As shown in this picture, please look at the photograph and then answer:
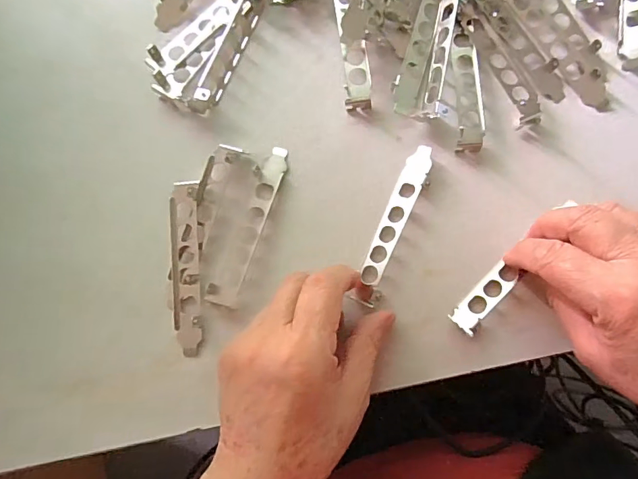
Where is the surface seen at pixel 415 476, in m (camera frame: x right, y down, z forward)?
(0.077, 0.187, 0.343)

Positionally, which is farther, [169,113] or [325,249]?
[169,113]

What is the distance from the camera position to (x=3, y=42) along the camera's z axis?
38.8 centimetres

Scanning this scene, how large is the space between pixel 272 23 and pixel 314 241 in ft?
0.57

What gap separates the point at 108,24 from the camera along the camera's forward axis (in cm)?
37.8

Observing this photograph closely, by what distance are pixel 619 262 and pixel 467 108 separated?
15.8cm

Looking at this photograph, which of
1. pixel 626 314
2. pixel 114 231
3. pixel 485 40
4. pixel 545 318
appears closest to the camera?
pixel 626 314

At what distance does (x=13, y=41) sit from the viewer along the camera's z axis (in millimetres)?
387

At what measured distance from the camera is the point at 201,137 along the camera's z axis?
353 mm

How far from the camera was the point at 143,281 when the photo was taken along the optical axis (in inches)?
13.64

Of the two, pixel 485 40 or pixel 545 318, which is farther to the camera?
pixel 485 40

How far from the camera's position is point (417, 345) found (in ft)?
0.99

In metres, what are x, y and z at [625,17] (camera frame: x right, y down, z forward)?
(0.230, -0.166, 0.307)

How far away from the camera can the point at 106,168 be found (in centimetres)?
36.0

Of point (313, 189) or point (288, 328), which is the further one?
point (313, 189)

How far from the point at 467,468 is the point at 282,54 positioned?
351mm

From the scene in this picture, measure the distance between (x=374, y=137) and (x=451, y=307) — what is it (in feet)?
0.45

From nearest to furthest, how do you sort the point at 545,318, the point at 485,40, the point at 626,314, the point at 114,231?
the point at 626,314, the point at 545,318, the point at 485,40, the point at 114,231

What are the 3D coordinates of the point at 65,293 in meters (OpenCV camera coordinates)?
(-0.176, 0.038, 0.349)

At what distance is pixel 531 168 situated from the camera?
30.6 centimetres

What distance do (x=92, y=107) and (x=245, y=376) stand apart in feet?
0.81

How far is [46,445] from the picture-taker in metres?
0.32

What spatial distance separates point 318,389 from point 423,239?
135 millimetres
